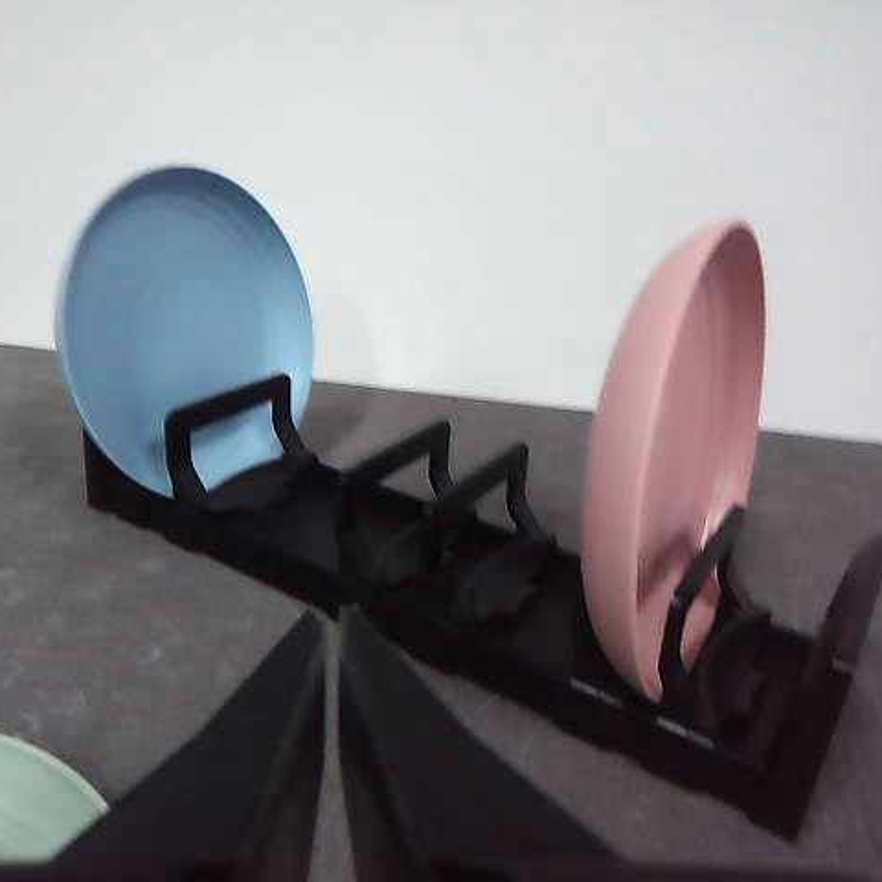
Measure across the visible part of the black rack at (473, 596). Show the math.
Physical size ~ 39.5 cm
Edge pixels: (86, 455), (846, 690)
Apparent size = sqrt((846 - 86)**2 + (690 - 455)**2) = 796 px
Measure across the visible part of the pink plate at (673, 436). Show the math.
Physical size ~ 17.2 cm
Edge pixels: (632, 684), (708, 228)
Apparent size = sqrt((708 - 632)**2 + (684 - 228)**2) = 462 px
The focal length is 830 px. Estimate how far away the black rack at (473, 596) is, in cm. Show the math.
Depth = focal length * physical size / apparent size = 830 * 39.5 / 796 = 41.2 cm
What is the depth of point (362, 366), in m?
0.763
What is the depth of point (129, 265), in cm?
47.5
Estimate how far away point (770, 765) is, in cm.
30.8
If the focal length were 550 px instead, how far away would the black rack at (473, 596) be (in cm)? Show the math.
Depth = focal length * physical size / apparent size = 550 * 39.5 / 796 = 27.3 cm
